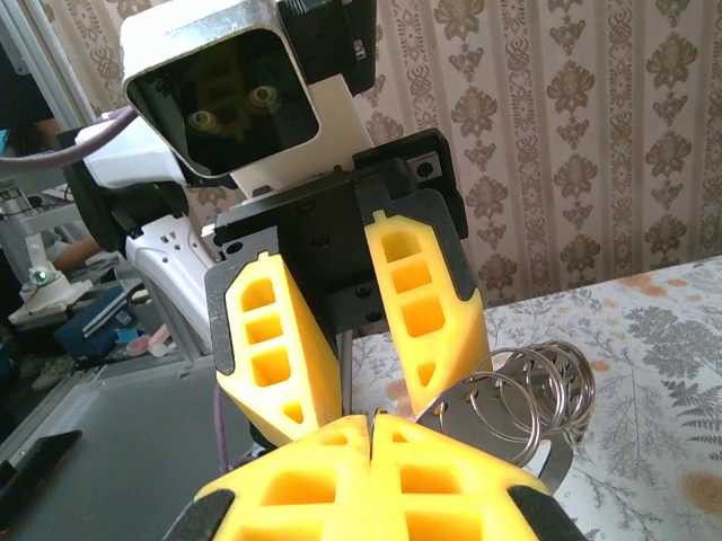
<question>What's the camera depth reading for the spot at (117, 289)?</question>
<answer>about 99.9 cm</answer>
<question>What's the camera depth reading for the spot at (51, 35)?</question>
<answer>about 59.5 cm</answer>
<question>What's the camera depth reading for the spot at (640, 340)?</question>
<answer>about 55.3 cm</answer>
<question>What's the camera depth reading for the spot at (258, 124)?</question>
<answer>about 12.3 cm</answer>
<question>What's the camera depth reading for the spot at (296, 360)?</question>
<answer>about 11.9 cm</answer>
